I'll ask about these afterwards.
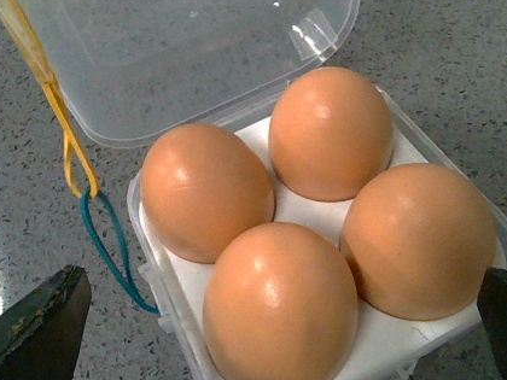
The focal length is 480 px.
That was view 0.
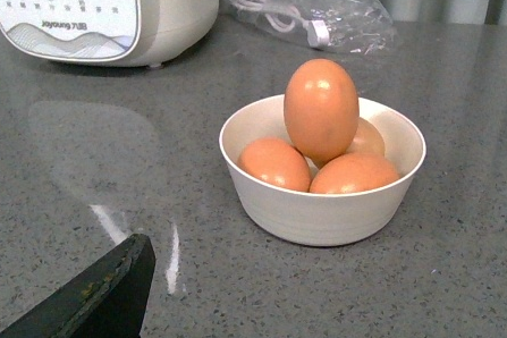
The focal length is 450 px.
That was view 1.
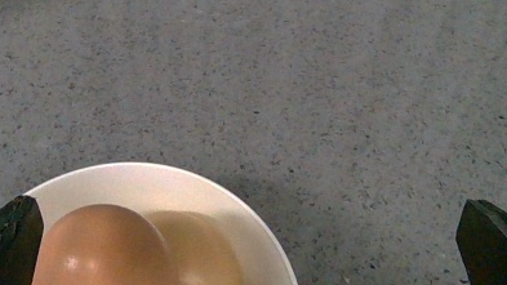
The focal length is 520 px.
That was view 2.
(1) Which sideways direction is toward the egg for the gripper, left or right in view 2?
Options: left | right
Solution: left
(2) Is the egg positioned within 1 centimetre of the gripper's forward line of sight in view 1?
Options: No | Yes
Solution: No
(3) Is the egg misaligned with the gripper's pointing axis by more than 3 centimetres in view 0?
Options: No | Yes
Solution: No
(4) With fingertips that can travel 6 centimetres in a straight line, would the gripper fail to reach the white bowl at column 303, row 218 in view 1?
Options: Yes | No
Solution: Yes
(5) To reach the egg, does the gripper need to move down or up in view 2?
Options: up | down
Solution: down
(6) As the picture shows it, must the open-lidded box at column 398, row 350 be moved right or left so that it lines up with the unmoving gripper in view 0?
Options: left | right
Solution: left
